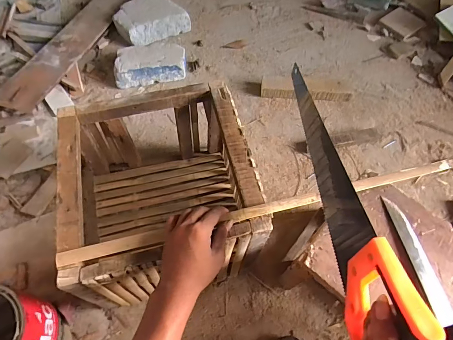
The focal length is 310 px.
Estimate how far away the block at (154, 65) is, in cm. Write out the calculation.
Edges: (113, 69), (185, 59)
Real span ≈ 21.9 cm
Span in the image = √((185 − 113)² + (69 − 59)²) = 73 px
Distance = focal length × real span ÷ span in the image = 310 × 21.9 ÷ 73 = 93.0 cm
